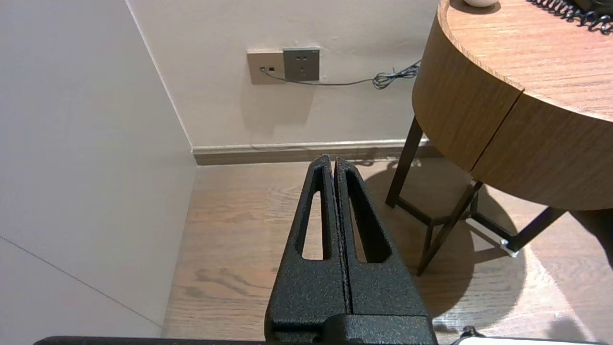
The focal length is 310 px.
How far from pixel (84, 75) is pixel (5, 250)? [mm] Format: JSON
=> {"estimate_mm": 285}
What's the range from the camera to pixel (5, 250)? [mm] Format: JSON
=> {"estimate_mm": 349}
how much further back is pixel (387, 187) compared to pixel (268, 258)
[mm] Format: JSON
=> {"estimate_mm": 137}
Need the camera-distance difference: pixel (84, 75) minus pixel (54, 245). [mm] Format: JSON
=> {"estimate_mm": 72}
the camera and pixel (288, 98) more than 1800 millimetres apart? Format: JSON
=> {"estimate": false}
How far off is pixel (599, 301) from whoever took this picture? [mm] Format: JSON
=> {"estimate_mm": 756}
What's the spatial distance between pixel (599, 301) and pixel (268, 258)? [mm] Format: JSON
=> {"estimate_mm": 838}
